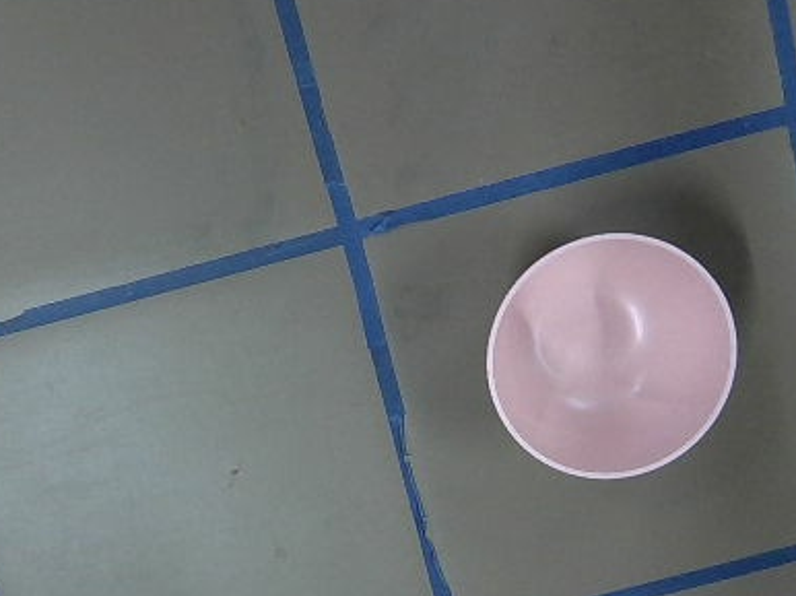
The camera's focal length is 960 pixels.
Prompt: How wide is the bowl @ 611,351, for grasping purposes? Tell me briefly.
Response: About 11.8 cm across.

